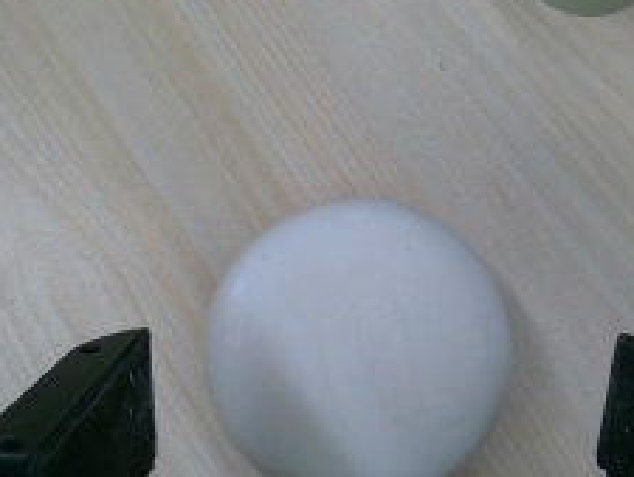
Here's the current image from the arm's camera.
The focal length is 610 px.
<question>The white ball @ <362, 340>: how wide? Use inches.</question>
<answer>Just about 2.5 inches.</answer>
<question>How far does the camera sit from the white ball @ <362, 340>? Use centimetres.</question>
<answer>Maybe 12.4 centimetres.</answer>
